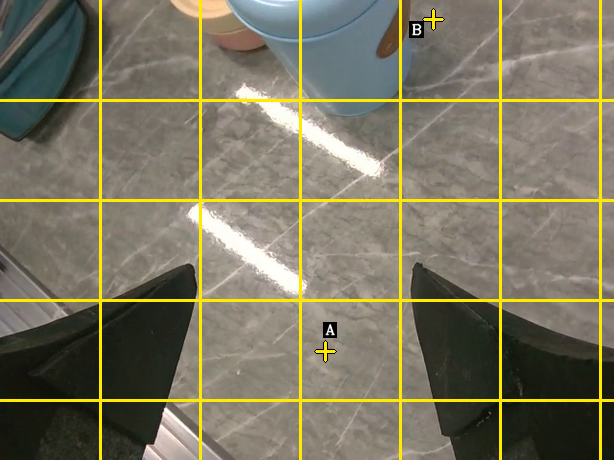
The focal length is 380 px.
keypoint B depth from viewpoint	32.7 cm
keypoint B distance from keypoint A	31.0 cm
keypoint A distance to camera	34.4 cm
